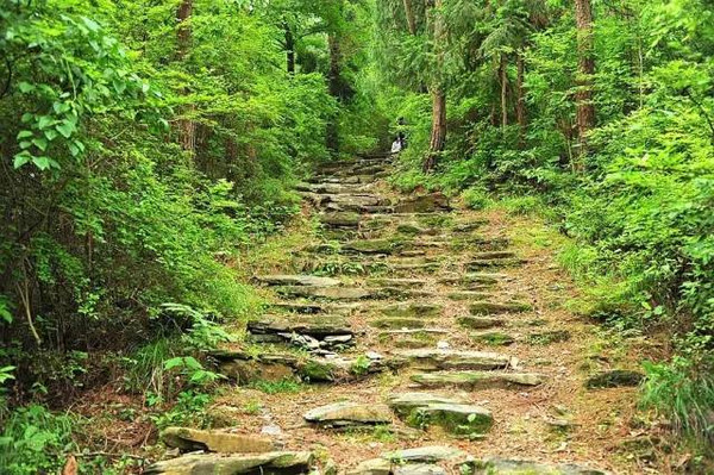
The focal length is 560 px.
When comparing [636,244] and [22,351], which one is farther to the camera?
[636,244]

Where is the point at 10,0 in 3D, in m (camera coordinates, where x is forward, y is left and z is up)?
(2.66, 1.65, 1.13)

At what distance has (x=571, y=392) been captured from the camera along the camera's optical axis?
183 inches

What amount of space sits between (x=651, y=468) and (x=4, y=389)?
4001mm

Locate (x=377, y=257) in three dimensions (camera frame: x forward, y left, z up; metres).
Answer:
(8.80, -0.33, -0.32)

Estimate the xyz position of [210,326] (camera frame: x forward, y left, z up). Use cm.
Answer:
(437, 115, -70)

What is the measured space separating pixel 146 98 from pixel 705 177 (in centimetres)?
341

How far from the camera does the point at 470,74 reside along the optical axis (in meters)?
12.3

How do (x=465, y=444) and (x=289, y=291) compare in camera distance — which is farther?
(x=289, y=291)

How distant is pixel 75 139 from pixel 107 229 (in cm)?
141

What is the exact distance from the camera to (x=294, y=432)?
13.6ft

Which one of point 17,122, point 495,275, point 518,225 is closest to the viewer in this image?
point 17,122

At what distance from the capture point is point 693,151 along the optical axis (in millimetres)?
3738

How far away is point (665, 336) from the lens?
4.68 m

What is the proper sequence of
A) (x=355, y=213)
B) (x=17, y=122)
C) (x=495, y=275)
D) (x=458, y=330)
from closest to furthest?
(x=17, y=122), (x=458, y=330), (x=495, y=275), (x=355, y=213)

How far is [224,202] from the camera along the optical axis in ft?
19.1

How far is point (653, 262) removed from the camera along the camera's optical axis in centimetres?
464

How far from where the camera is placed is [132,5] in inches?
193

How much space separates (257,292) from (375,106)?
16.4 m

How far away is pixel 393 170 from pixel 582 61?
8042 mm

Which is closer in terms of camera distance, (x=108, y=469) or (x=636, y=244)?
(x=108, y=469)

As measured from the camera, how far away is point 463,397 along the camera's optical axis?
4711 mm

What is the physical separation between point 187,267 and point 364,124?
58.6ft
